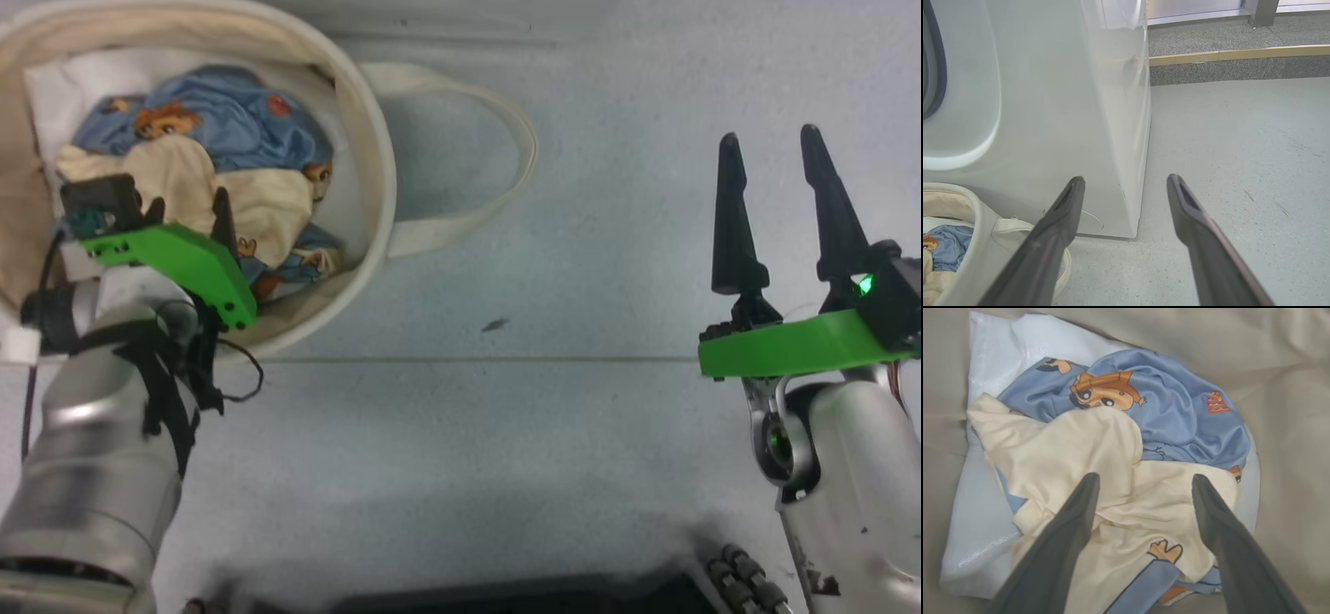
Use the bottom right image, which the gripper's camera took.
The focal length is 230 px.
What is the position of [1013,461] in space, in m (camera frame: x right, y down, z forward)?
(-0.076, 0.000, 0.169)

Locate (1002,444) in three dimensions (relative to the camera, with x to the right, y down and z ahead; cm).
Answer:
(-8.7, -1.2, 17.5)

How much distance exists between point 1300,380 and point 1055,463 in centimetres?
16.1

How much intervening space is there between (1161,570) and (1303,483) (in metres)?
0.11

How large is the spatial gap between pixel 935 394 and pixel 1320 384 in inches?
9.99

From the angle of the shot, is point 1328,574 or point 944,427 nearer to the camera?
point 1328,574

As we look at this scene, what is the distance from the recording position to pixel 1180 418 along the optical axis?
173 mm

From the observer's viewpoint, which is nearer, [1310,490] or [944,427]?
[1310,490]

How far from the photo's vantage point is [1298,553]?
0.14 m

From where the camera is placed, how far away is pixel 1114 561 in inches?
6.26

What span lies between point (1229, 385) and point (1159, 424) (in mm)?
59

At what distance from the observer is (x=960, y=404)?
201mm

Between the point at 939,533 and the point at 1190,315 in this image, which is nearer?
the point at 1190,315

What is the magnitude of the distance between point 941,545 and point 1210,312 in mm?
247

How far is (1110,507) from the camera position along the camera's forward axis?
0.17m

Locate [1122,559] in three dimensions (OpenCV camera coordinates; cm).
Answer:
(-0.3, 6.5, 15.8)

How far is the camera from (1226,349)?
0.14 m

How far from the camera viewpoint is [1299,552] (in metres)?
0.14

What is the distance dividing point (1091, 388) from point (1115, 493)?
77mm

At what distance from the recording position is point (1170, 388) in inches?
6.82

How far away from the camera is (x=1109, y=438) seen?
165 millimetres
